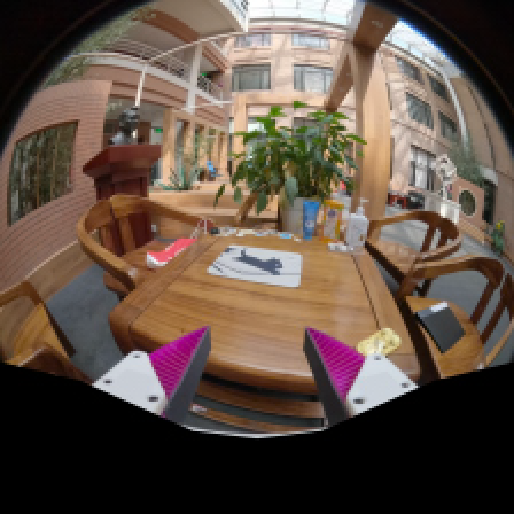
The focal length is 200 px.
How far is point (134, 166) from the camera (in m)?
1.34
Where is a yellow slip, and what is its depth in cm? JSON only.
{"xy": [382, 343], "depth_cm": 30.3}
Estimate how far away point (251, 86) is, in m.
5.44
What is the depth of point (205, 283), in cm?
50.9
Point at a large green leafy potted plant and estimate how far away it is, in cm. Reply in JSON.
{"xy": [299, 157], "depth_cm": 114.1}
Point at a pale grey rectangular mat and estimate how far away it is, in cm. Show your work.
Location: (248, 269)
Opposite edges: (215, 259), (300, 271)
Size in pixels = √((300 - 215)² + (271 - 259)²) = 86 px
Physical size ≈ 26.2 cm
Depth = focal length × physical size / size in pixels = 200 × 26.2 / 86 = 60.9 cm
